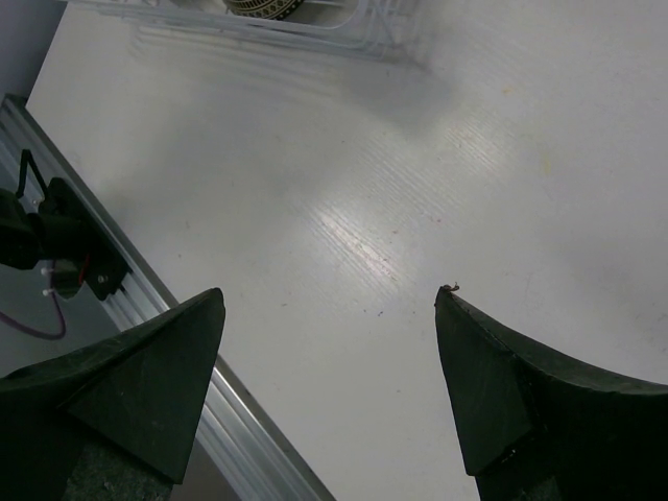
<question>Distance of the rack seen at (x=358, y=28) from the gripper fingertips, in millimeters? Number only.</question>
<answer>340</answer>
